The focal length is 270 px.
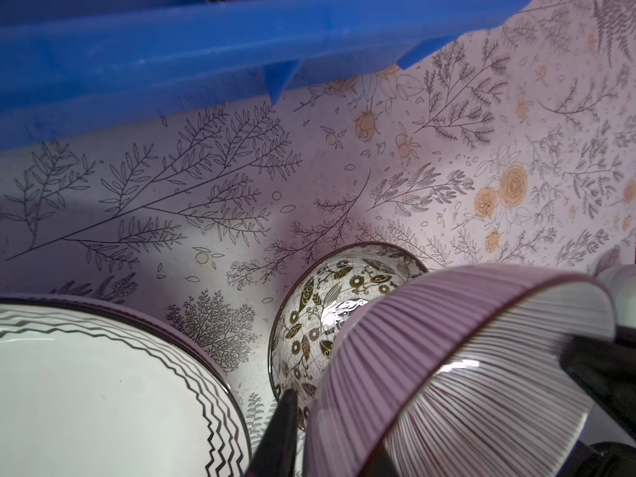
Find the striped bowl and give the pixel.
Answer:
(447,372)

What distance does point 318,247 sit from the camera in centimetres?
20.3

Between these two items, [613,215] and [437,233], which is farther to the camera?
[613,215]

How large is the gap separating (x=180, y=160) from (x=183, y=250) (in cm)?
5.1

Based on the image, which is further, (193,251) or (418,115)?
(418,115)

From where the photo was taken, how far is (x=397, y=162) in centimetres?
21.7

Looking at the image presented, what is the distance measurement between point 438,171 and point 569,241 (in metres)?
0.219

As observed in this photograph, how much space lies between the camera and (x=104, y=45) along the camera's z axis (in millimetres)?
70

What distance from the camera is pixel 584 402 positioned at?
4.11 inches

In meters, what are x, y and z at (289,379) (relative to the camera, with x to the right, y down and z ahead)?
(-0.015, 0.071, 0.141)

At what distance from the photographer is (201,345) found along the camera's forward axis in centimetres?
18.2

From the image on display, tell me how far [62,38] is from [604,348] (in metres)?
0.172

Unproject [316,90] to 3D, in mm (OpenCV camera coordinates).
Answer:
(-1, -95, 188)

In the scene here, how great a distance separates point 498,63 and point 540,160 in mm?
105

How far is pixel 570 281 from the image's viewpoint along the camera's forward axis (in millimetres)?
65

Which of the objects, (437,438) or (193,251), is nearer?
(437,438)

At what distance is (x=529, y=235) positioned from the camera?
0.935 ft

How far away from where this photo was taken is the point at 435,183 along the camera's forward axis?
9.16 inches
